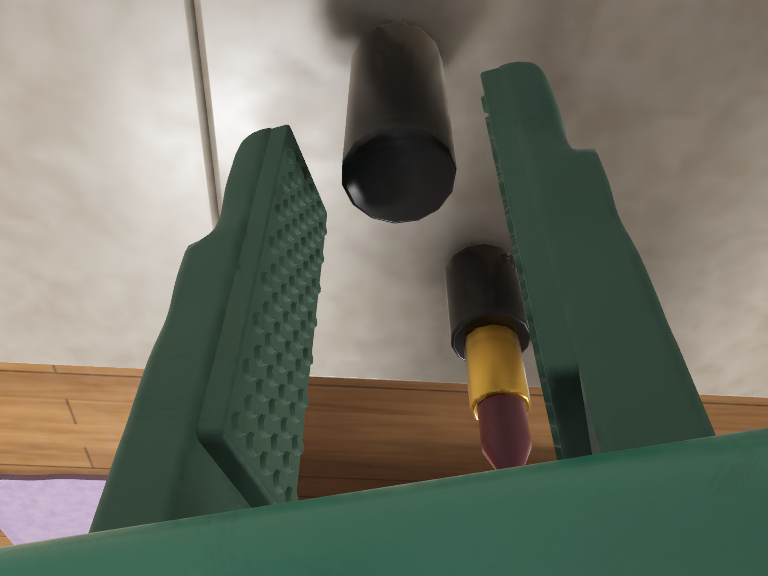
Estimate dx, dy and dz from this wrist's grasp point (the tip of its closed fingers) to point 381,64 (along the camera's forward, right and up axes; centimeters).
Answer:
(-0.5, -0.3, 0.9)

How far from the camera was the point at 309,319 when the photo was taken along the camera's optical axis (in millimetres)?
116

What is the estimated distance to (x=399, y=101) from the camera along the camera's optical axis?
125mm

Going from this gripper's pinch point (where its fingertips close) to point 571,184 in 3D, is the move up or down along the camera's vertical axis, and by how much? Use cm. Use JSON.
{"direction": "down", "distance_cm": 2.2}

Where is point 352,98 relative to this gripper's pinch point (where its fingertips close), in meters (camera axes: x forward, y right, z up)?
(-0.005, -0.009, 0.002)

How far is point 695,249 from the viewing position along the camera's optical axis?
7.67 inches

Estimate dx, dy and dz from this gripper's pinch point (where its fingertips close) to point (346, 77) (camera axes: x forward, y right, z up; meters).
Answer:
(0.019, -0.011, 0.014)

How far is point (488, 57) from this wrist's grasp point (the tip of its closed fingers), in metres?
0.031

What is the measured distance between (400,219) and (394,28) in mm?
46

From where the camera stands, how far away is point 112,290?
0.678 feet

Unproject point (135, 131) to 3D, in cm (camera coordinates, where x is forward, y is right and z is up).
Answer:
(17.1, -6.1, 3.8)

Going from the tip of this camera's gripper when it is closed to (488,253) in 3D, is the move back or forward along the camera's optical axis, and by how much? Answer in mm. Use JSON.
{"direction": "forward", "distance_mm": 48}

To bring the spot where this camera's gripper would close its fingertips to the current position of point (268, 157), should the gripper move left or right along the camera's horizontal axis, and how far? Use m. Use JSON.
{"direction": "left", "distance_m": 0.023}

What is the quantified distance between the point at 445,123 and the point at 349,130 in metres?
0.018

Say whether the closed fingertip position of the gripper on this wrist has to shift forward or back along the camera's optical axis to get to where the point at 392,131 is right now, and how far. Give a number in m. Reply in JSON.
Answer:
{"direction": "back", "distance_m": 0.023}

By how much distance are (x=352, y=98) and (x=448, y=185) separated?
2.8 centimetres

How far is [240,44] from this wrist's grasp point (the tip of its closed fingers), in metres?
0.042

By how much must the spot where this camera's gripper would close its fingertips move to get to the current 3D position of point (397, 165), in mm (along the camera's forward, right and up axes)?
(-19, 0, -13)

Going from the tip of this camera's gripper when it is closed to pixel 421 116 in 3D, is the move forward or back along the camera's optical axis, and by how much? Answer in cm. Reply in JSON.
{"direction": "back", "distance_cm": 1.9}

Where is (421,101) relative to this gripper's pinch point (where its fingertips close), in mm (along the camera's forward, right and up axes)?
(-15, 4, -1)
